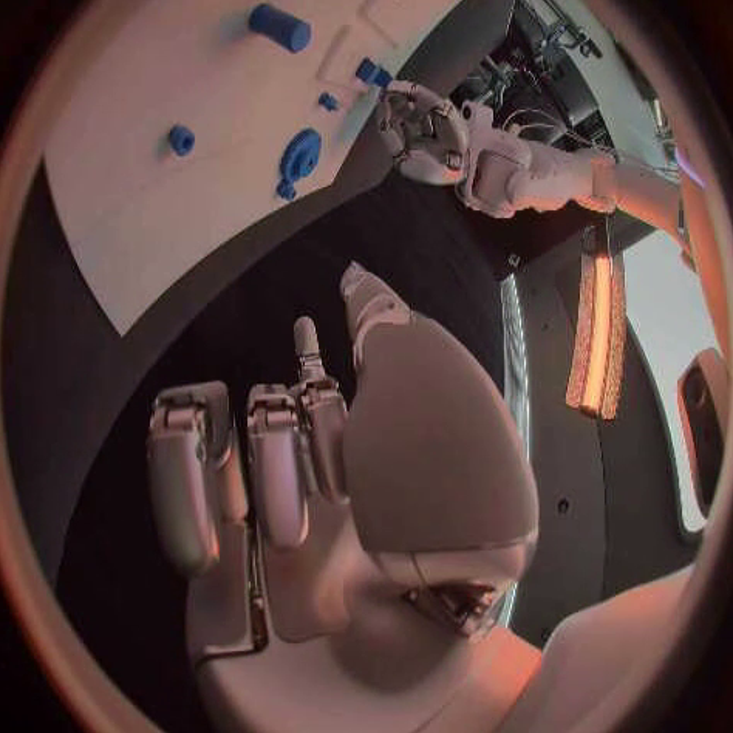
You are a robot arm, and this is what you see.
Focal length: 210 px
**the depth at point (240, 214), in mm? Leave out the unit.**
192

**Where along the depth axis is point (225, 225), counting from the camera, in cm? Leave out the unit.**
18.0

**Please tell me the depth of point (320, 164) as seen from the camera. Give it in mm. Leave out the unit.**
263

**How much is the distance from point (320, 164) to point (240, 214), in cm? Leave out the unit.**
15.2

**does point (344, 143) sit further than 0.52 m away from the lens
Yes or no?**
no

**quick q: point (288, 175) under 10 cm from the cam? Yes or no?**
no

